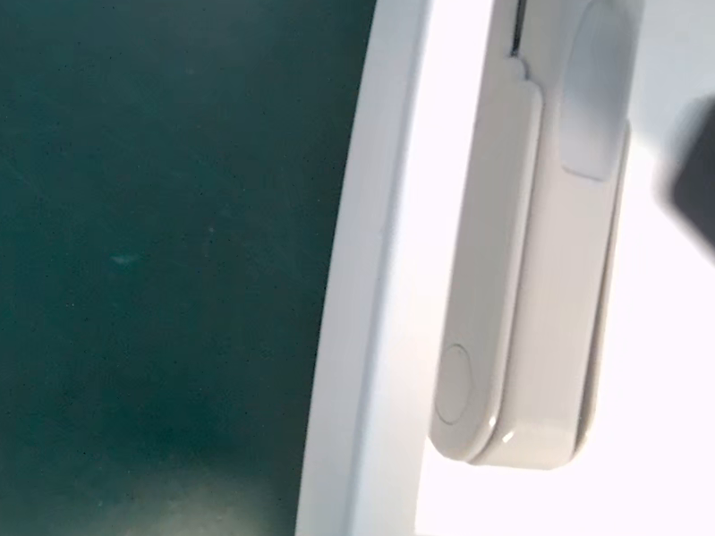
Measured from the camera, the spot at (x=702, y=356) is 17.7 cm away.
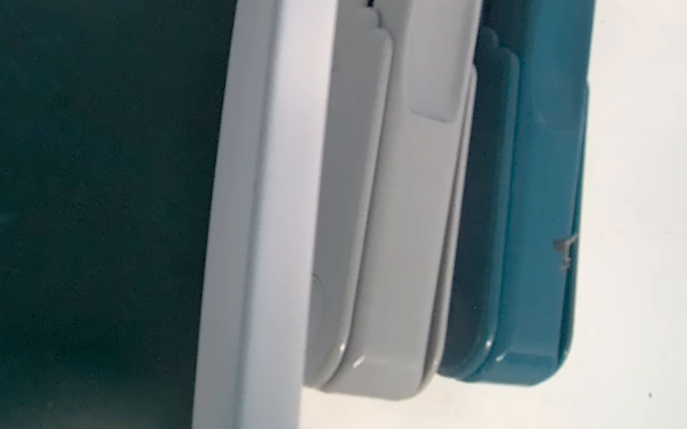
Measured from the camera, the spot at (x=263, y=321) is 6.9 cm away.
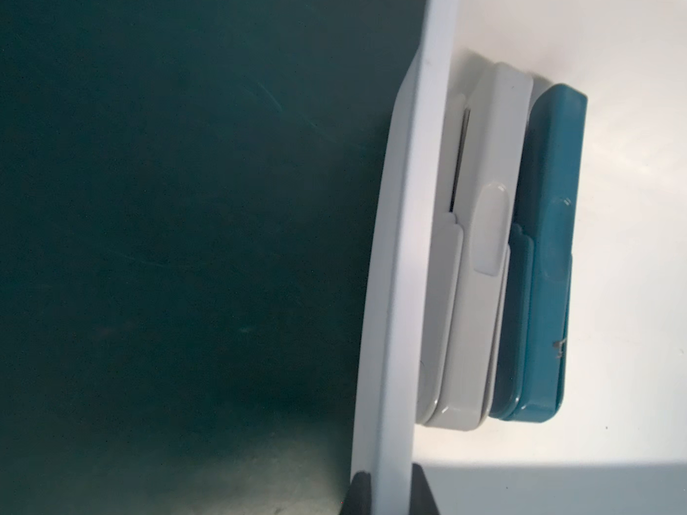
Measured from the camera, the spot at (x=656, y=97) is 13.7 cm away.
